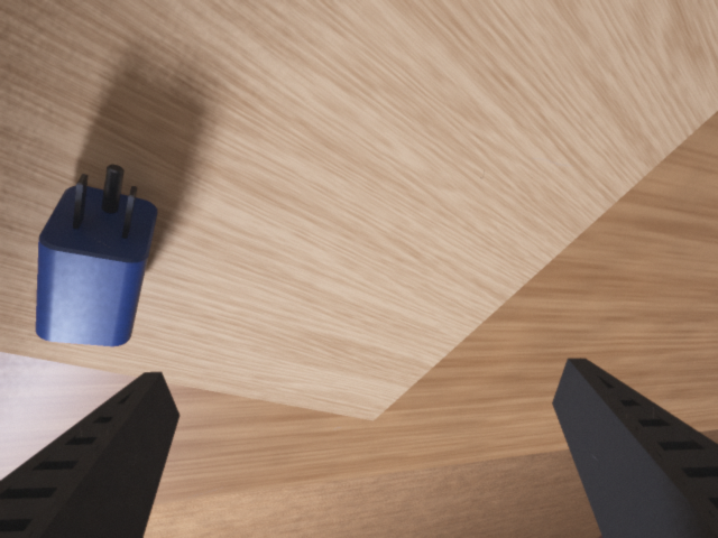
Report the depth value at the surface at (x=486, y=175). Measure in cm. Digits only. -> 17.9
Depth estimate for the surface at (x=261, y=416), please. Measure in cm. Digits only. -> 25.6
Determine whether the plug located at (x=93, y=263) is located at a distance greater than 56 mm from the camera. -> yes
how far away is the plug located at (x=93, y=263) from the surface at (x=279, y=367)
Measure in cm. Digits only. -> 12.7
